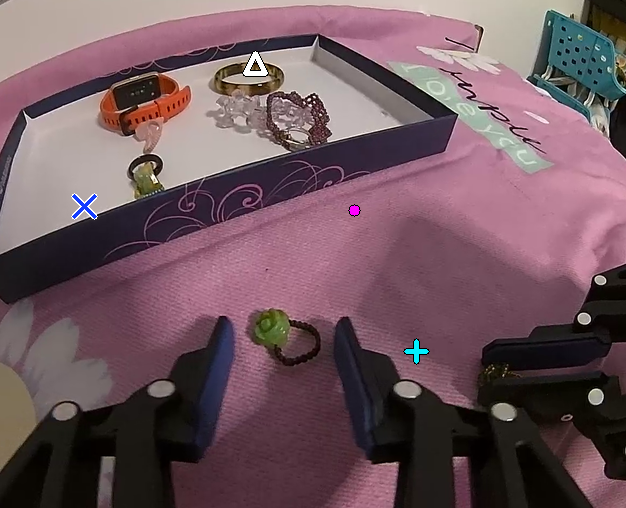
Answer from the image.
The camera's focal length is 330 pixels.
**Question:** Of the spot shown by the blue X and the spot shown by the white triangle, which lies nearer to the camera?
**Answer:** The spot shown by the blue X.

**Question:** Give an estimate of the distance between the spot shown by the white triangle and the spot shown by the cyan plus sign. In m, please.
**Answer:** 0.277 meters.

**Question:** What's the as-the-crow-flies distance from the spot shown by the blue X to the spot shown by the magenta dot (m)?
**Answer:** 0.155 meters.

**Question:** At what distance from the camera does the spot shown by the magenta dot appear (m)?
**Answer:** 0.176 meters.

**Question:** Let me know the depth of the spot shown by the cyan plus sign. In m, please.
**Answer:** 0.129 meters.

